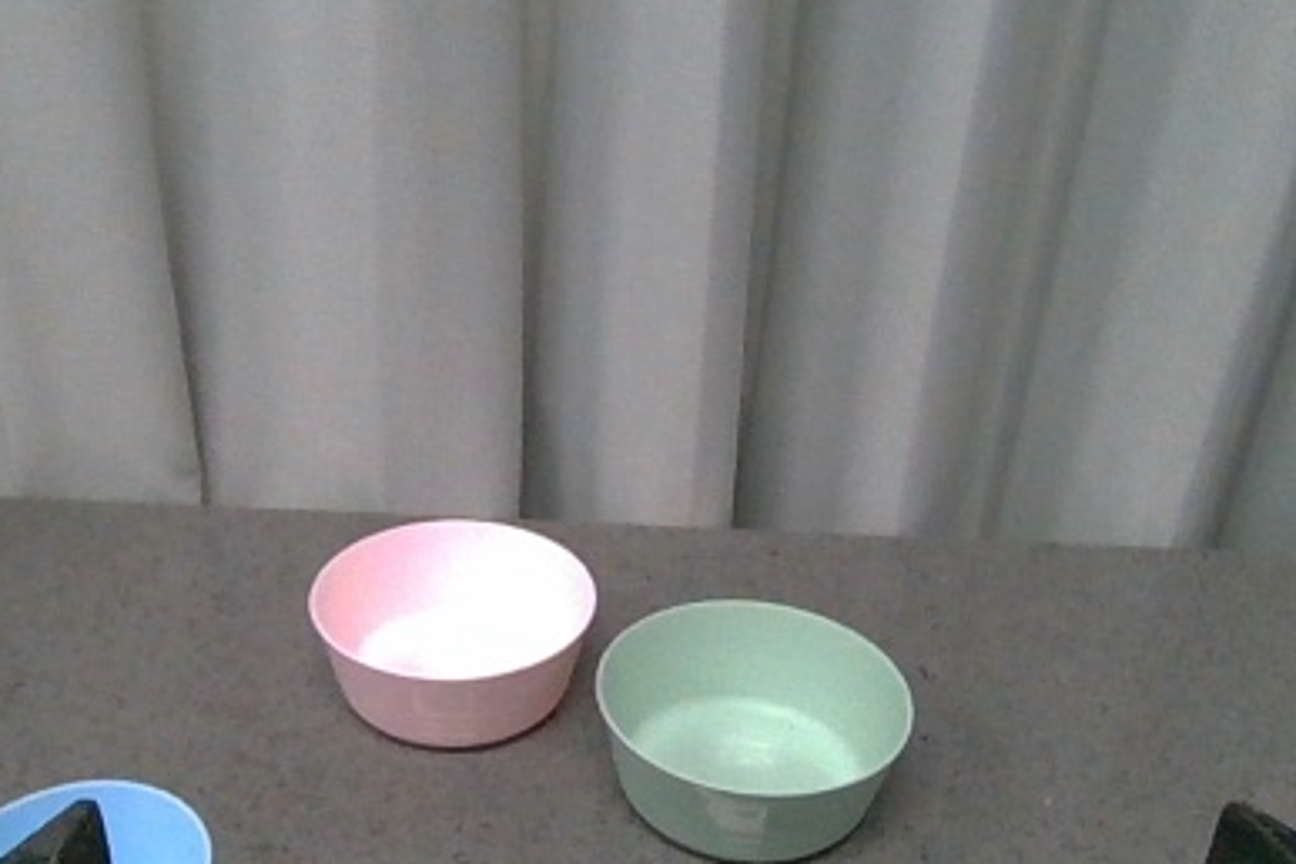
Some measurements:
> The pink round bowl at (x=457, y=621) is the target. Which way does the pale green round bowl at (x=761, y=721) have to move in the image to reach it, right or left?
Left.
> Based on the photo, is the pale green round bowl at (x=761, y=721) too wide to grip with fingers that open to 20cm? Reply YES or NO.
NO.
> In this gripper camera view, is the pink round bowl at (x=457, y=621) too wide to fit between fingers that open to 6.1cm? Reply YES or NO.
YES.
